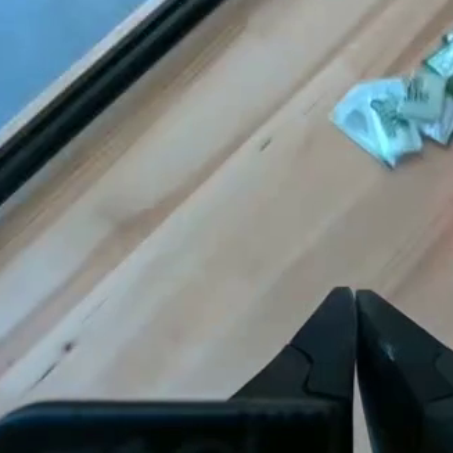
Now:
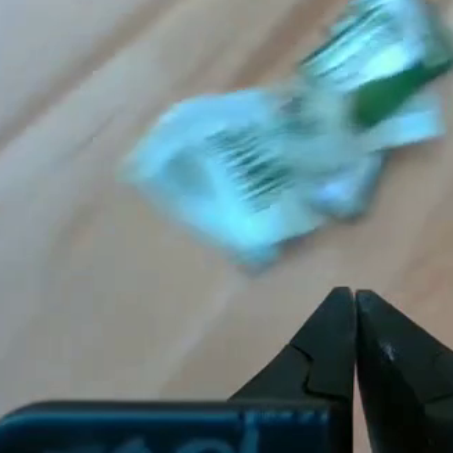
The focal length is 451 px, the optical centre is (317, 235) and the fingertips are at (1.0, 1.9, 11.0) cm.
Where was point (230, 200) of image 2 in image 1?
[379, 132]
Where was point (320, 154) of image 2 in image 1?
[428, 110]
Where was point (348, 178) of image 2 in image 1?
[443, 122]
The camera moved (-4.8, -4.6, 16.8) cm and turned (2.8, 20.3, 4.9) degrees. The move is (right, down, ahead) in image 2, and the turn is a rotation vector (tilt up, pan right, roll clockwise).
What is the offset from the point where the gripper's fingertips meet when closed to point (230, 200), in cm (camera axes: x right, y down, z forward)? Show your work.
Same point in image 1: (379, 132)
Lens distortion: small
Without the rotation = (379, 132) rotated by (-2.8, -20.3, -4.9) degrees = (209, 156)
Shift in y = 156 - 200 = -44 px
Pixels from centre = 156 - 235 = -79 px
Depth = (focal length * move down - pixels from centre * move ahead) / shift = (451 * (-4.6) - (-79) * 16.8) / (-44) = (-2074.6 - (-1327.2)) / (-44) = -747.4 / (-44) = 17.0 cm
Right of the camera = (x - centre x) * depth / focal length = (230 - 317) * 17.0 / 451 = -3.3 cm
Down from the camera = (y - centre y) * depth / focal length = (200 - 235) * 17.0 / 451 = -1.3 cm
Offset = (right, down, depth) - fingertips = (-3.3, -1.3, 17.0) - (1.0, 1.9, 11.0) = (-4.3, -3.2, 6.0) cm
Between the fingers? no
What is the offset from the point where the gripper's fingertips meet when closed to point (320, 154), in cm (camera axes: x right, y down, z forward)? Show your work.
Same point in image 1: (428, 110)
Lens distortion: small
Without the rotation = (428, 110) rotated by (-2.8, -20.3, -4.9) degrees = (256, 134)
Shift in x = 256 - 320 = -64 px
Pixels from centre = 256 - 317 = -61 px
Depth = (focal length * move right - pixels from centre * move ahead) / shift = (451 * (-4.8) - (-61) * 16.8) / (-64) = (-2164.8 - (-1024.8)) / (-64) = -1140 / (-64) = 17.8 cm
Right of the camera = (x - centre x) * depth / focal length = (320 - 317) * 17.8 / 451 = 0.1 cm
Down from the camera = (y - centre y) * depth / focal length = (154 - 235) * 17.8 / 451 = -3.2 cm
Offset = (right, down, depth) - fingertips = (0.1, -3.2, 17.8) - (1.0, 1.9, 11.0) = (-0.9, -5.1, 6.8) cm
Between the fingers? no
